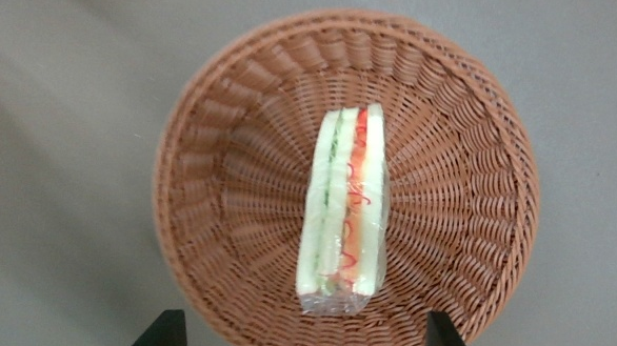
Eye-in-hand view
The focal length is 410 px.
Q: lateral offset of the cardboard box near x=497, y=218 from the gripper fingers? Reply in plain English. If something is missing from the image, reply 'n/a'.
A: n/a
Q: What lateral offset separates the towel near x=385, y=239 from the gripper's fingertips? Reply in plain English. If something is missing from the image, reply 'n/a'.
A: n/a
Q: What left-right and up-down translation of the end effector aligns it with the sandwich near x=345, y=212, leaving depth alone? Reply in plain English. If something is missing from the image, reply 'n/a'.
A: Shift 1.7 cm to the right and 1.9 cm up.
